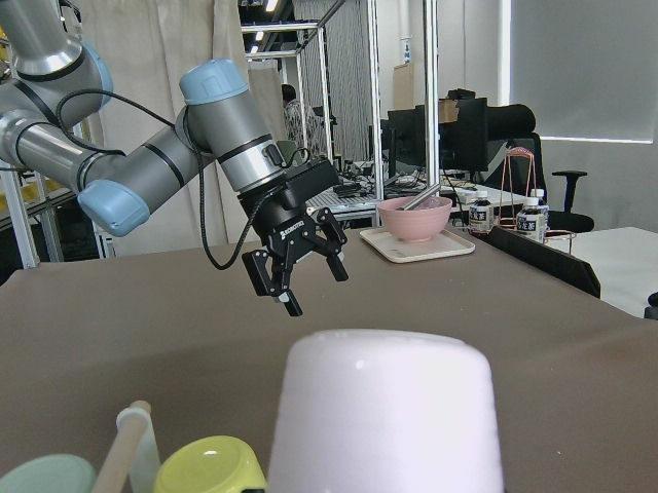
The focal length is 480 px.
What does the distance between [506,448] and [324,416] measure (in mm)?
438

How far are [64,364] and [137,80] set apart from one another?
1357 mm

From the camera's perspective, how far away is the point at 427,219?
3.939 ft

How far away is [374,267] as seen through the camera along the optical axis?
1.083 m

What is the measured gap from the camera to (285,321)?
2.731ft

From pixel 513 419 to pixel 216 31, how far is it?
1.717m

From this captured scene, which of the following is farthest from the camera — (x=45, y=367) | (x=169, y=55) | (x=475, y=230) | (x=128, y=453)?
(x=169, y=55)

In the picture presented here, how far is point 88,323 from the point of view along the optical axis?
2.949 feet

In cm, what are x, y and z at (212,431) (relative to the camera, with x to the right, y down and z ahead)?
(-13.6, 21.7, 55.0)

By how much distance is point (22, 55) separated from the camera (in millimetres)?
623

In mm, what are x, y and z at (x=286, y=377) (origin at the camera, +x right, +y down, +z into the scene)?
(-13, 39, 141)

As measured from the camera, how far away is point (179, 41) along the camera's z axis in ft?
5.782

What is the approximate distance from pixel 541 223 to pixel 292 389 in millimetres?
1113

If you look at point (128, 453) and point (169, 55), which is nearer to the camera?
point (128, 453)

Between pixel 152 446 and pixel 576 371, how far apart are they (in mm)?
533

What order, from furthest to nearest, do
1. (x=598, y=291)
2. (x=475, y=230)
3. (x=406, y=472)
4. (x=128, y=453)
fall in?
(x=475, y=230), (x=598, y=291), (x=128, y=453), (x=406, y=472)

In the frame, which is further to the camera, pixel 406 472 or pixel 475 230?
pixel 475 230

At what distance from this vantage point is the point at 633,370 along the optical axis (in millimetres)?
603

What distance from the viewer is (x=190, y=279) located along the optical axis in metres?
1.106

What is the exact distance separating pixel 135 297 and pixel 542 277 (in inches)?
33.18

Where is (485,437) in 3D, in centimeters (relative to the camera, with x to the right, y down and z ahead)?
(4.1, 5.0, 12.5)

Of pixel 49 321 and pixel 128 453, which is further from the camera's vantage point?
pixel 49 321

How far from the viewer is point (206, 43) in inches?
70.63
